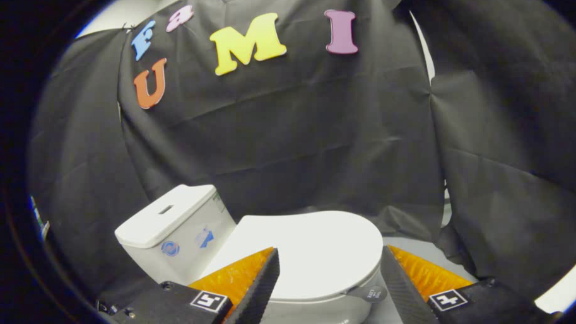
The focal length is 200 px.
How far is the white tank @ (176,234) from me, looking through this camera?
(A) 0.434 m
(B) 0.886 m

A

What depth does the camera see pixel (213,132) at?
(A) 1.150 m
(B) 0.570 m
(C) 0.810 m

A

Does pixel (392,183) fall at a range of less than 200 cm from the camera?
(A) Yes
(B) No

A

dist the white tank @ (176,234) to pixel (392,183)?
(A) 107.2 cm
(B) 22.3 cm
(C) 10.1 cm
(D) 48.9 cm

A

